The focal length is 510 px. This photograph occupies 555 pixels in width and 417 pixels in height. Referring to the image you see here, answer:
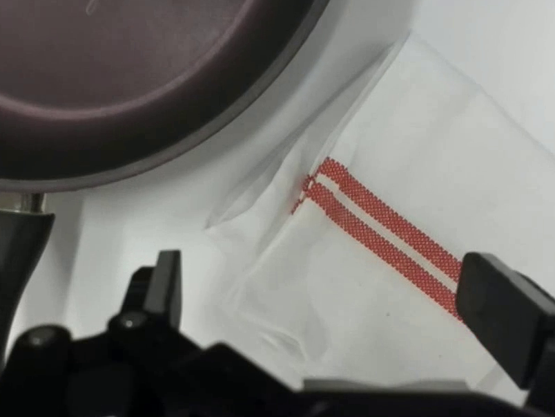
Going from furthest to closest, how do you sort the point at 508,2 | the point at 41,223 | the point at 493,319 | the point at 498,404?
the point at 508,2
the point at 41,223
the point at 493,319
the point at 498,404

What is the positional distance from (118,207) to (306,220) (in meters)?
0.11

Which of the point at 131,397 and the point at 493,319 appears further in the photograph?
the point at 493,319

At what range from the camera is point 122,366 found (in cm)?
10.6

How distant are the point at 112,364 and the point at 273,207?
0.18m

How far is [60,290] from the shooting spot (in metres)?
0.30

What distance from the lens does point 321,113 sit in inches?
11.30

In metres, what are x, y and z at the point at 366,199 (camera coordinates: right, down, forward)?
(0.048, -0.005, 0.283)

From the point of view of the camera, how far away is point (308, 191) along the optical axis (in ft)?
0.89

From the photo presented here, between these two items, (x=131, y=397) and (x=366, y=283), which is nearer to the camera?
(x=131, y=397)

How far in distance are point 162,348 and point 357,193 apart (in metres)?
0.19

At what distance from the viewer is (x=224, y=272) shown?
29.5cm

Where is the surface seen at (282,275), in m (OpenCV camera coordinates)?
(0.002, 0.038, 0.285)

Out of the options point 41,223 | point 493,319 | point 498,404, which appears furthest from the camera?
point 41,223

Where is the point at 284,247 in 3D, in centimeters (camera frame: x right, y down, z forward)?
(0.3, 2.2, 28.1)

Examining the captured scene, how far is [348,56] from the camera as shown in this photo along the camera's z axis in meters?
0.28

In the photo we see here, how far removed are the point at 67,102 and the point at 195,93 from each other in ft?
0.26

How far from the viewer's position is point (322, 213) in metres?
0.28

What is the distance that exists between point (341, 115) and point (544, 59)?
10.7 cm

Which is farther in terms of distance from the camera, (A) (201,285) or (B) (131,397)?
(A) (201,285)

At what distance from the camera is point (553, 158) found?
0.936ft

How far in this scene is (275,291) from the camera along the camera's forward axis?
28.6cm

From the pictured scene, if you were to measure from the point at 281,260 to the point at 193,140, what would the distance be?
3.47 inches
